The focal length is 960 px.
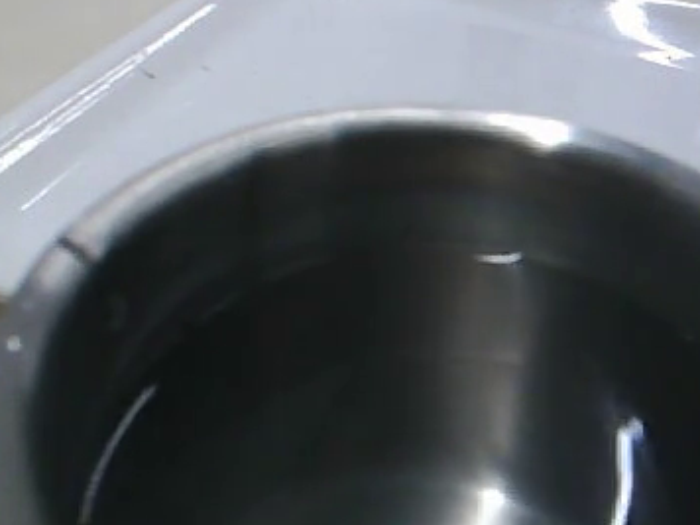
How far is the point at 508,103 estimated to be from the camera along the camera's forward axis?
254mm

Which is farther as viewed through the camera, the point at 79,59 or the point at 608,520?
the point at 79,59

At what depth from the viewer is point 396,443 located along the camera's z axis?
0.388ft

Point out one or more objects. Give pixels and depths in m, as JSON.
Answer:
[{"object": "cup", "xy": [466, 429], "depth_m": 0.118}]

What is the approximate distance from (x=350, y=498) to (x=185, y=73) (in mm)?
169

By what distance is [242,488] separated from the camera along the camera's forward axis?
0.113 meters

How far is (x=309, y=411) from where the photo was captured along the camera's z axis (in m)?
0.116

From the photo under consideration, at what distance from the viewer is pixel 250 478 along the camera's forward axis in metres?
0.113

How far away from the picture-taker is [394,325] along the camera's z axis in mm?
115

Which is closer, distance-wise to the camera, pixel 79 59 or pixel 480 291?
pixel 480 291

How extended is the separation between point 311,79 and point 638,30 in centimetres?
10.2

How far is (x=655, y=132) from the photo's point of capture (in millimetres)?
244

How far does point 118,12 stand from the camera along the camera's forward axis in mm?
293

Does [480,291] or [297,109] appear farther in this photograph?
[297,109]

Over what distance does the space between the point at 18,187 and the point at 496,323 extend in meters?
0.137

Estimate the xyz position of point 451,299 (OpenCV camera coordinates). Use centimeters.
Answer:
(1.2, 0.4, 11.4)

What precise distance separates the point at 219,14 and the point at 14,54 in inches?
2.19

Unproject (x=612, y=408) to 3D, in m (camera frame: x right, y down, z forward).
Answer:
(0.030, 0.017, 0.111)
